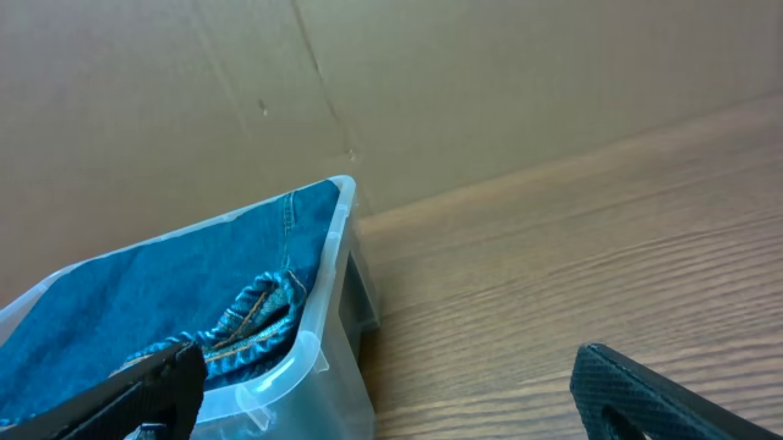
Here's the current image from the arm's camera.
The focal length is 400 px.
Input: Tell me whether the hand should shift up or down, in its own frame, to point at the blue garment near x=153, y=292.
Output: Down.
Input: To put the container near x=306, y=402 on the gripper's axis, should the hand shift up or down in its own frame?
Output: Down.
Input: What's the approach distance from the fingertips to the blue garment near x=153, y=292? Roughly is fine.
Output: ~22 cm.
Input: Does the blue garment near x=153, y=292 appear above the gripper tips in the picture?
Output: Yes.
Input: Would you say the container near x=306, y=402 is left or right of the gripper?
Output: Left.
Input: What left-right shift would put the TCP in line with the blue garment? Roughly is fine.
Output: Left: 21 cm.
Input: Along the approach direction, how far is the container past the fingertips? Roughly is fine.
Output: ~7 cm.
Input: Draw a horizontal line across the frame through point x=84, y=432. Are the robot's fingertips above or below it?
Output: Above.
